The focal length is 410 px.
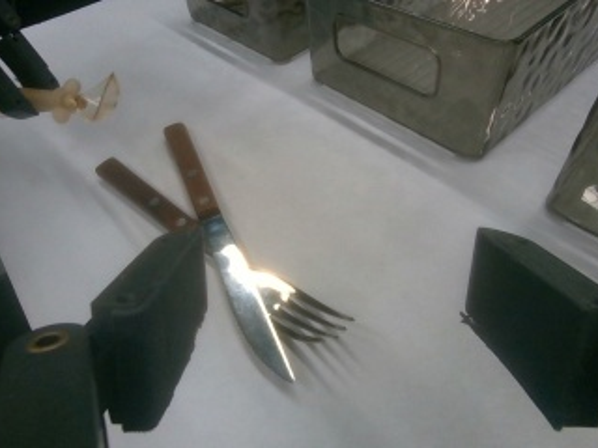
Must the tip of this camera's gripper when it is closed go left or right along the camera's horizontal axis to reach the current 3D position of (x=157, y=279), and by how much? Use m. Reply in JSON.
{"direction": "left", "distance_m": 0.035}

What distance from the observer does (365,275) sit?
0.21 m

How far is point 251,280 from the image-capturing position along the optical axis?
209mm

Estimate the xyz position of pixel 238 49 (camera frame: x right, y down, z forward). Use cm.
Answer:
(-5.5, -15.8, 36.8)

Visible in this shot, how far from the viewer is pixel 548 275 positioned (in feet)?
0.25

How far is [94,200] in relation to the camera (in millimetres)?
262

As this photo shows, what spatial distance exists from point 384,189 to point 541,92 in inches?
4.70

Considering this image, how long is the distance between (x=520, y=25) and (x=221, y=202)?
0.971ft

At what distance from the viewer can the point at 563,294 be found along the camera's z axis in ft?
0.23

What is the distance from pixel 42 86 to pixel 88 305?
14.0 cm

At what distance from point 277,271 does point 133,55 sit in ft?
0.94

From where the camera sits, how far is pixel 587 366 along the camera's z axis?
68 mm

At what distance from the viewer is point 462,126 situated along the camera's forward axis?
23.5 centimetres

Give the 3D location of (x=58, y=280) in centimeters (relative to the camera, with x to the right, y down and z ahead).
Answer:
(-13.3, 3.2, 22.4)

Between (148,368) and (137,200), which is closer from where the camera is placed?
(148,368)

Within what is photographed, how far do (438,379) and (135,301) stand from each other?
5.71 inches

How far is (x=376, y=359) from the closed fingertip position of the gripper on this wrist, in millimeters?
89

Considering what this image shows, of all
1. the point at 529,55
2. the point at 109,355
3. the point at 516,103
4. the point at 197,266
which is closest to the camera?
the point at 109,355

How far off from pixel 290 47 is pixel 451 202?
0.20 meters

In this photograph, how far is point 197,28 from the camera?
402 mm

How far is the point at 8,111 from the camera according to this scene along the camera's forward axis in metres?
0.23

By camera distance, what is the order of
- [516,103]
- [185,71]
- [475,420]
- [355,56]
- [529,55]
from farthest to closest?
[185,71]
[355,56]
[516,103]
[529,55]
[475,420]

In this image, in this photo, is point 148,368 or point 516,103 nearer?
point 148,368

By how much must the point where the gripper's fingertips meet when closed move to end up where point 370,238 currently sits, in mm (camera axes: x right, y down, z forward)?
(30, 1, 109)

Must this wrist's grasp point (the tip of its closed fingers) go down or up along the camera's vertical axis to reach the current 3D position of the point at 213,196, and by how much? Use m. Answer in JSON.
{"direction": "up", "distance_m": 0.022}

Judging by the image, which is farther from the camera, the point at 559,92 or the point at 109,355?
the point at 559,92

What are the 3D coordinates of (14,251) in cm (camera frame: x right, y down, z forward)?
(-17.1, 1.6, 24.2)
